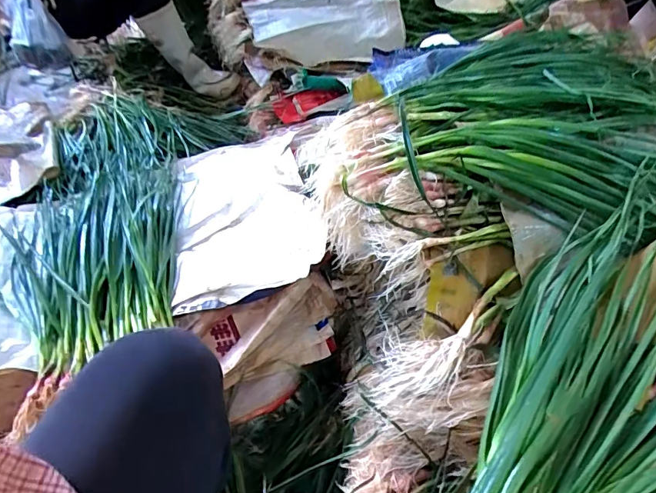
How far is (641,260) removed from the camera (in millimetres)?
465

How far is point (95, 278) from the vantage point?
0.752 m

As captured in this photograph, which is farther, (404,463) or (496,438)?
(404,463)

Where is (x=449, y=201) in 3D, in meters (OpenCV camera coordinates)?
(0.153, -0.057, 0.557)

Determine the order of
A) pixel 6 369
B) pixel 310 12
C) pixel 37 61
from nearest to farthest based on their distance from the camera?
pixel 6 369, pixel 37 61, pixel 310 12

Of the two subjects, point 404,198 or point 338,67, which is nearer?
point 404,198

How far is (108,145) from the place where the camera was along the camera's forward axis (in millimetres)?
1047

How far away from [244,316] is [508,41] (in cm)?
70.8

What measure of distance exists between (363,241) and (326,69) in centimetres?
89.0

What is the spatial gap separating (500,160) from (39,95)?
5.228 feet

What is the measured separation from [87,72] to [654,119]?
5.390 ft

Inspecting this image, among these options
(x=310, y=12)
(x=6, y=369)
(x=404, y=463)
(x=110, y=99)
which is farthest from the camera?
(x=310, y=12)

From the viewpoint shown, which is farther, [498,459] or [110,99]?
[110,99]

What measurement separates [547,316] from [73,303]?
67.3 cm

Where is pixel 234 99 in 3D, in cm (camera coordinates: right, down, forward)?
(-30.6, -48.0, 144.4)

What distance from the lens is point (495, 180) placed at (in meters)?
0.552

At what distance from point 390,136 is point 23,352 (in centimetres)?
62.7

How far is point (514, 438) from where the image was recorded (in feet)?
1.123

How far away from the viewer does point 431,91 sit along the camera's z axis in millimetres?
686

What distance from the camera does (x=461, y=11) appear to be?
4.929 feet

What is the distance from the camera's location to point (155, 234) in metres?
0.816

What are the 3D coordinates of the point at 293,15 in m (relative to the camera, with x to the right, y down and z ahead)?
(-0.111, -0.742, 1.423)

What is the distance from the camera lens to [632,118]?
61.1 cm
